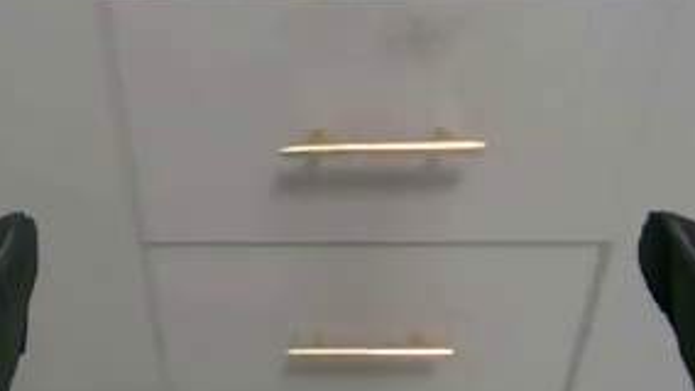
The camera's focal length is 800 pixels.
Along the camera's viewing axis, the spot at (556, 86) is 647 millimeters out.
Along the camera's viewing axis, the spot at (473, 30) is 614 millimeters out.
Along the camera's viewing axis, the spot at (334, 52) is 619 millimeters out.
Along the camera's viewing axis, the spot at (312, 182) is 685 millimeters out.
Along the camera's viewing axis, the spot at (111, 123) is 644 millimeters out.
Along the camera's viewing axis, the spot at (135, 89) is 627 millimeters out.
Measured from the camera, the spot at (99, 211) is 696 millimeters away.
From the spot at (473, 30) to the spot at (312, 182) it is 180 millimeters.
